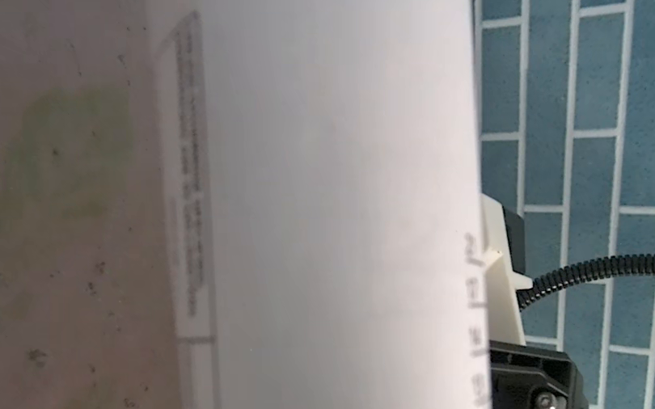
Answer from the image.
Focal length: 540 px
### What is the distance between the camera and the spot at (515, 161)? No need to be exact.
Maybe 0.50 metres.

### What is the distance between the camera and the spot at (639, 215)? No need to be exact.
Maybe 0.45 metres.

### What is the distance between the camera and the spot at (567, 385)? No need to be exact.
Maybe 0.16 metres.

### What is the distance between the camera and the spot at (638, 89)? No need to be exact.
Maybe 0.45 metres.

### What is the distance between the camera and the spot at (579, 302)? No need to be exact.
Maybe 0.49 metres.

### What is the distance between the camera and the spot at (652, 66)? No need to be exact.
Maybe 0.44 metres.

